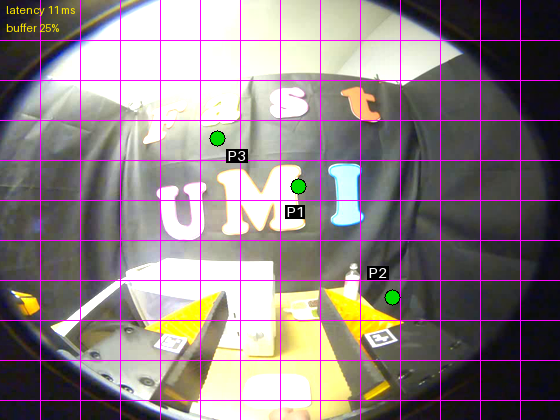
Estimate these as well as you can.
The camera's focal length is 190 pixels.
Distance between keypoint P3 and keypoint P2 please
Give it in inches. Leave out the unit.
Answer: 52.9
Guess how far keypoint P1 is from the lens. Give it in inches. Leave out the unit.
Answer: 31.4
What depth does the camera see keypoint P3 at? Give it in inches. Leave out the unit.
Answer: 31.4
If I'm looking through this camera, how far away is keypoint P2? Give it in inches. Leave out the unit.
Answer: 31.9
